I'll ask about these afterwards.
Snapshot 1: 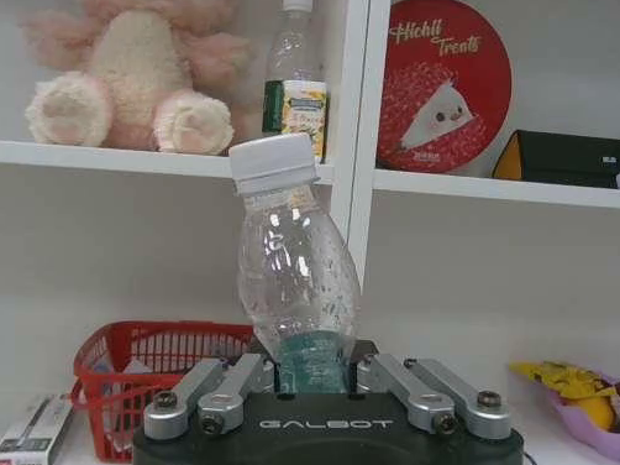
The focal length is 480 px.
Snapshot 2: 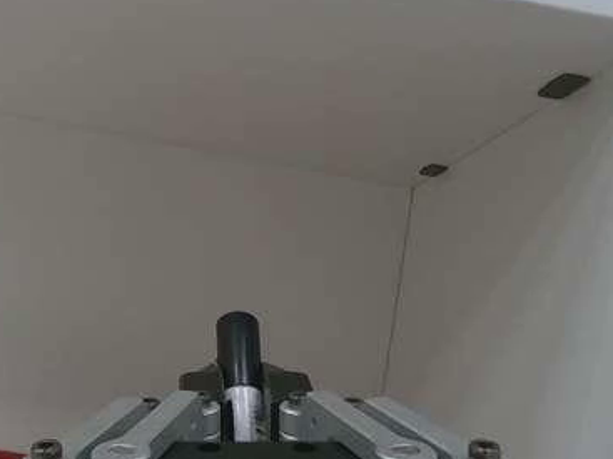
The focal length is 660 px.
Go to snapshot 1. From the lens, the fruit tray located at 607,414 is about 26.6 inches away.
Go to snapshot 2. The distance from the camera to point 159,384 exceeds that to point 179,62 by 4.5 inches.
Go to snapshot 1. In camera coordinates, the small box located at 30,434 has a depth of 20.5 inches.
